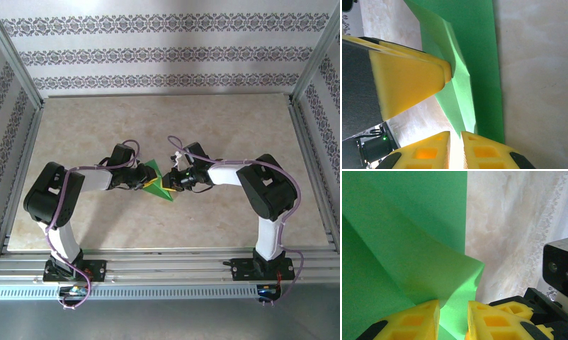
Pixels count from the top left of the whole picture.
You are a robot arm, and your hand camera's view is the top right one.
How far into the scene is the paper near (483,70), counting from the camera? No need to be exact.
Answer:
9cm
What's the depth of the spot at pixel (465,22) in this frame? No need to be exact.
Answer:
9cm
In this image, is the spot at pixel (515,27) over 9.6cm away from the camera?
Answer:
no
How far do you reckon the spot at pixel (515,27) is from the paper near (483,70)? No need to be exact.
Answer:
3cm
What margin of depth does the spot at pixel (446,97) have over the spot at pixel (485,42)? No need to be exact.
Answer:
5cm
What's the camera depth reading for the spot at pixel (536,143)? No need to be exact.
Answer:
7cm
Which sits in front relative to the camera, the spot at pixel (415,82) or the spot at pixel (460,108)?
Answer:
the spot at pixel (415,82)
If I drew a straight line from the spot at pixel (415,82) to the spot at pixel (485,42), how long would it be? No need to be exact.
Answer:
5cm
